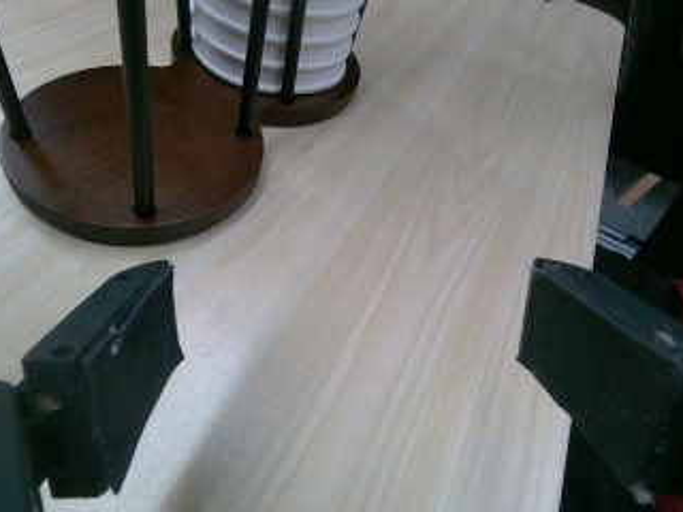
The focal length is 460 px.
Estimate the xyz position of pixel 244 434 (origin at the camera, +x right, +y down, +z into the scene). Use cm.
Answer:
(-3.1, 5.6, 14.4)

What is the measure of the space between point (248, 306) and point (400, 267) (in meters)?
0.069

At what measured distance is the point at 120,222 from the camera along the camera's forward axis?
0.164m

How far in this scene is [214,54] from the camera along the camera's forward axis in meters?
0.226

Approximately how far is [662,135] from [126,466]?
153.0 centimetres

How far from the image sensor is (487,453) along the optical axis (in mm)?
162

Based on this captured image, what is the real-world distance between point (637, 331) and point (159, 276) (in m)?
0.083

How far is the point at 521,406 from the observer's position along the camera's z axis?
17.8 cm

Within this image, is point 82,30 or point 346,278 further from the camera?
point 82,30

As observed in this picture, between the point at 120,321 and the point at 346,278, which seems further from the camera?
the point at 346,278

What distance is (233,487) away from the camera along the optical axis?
133 millimetres

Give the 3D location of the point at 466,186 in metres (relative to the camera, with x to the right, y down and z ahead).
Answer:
(0.065, -0.037, 0.251)

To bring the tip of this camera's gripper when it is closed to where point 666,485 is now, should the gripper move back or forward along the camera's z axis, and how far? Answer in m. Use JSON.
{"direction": "back", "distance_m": 0.046}

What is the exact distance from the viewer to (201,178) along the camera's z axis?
0.188m

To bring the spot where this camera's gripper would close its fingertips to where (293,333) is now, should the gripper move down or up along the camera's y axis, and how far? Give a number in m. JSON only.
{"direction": "down", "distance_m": 0.021}

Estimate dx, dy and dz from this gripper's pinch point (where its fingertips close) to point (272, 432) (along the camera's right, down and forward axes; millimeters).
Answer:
(-23, 49, 32)

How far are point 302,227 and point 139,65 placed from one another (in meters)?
0.098

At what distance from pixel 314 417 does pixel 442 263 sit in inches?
3.69

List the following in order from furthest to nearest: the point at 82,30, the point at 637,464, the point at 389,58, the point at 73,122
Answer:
the point at 389,58 → the point at 82,30 → the point at 73,122 → the point at 637,464

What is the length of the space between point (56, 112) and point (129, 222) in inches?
2.78

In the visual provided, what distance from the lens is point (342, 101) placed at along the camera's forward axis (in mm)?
253

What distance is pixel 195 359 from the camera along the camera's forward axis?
15.3 centimetres

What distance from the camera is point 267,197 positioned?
8.16 inches

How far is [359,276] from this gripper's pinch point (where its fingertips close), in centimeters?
8.0

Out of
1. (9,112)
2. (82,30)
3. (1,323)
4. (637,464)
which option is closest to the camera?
(637,464)

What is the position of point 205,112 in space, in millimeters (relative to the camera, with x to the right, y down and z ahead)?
(-64, -68, 214)

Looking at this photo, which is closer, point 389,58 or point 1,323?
point 1,323
